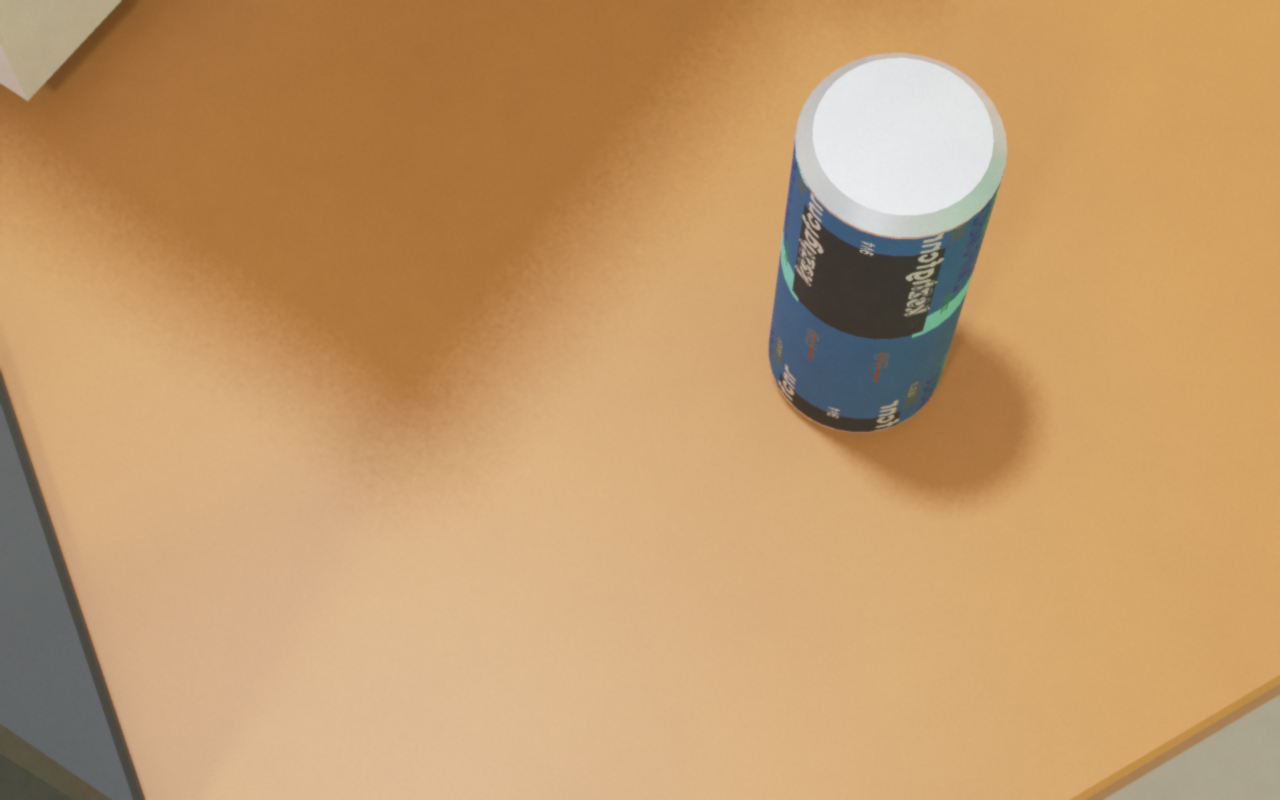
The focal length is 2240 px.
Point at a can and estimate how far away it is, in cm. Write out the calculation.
Location: (881, 237)
Opposite edges: (783, 229), (977, 257)
Apparent size = √((977 − 783)² + (257 − 229)²) = 196 px
Real size ≈ 5.1 cm
Distance = focal length × real size / apparent size = 2240 × 5.1 / 196 = 58.3 cm
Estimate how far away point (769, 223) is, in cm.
69.8
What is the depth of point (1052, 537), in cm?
65.7
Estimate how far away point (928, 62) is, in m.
0.565
